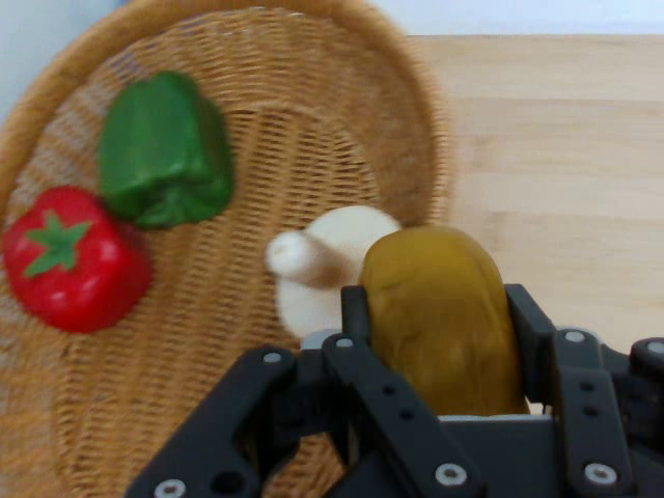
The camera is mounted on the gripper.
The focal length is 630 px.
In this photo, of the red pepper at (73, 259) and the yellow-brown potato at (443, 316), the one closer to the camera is the yellow-brown potato.
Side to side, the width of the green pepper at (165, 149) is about 3.2 in.
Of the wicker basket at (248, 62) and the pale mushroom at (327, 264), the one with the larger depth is the wicker basket.
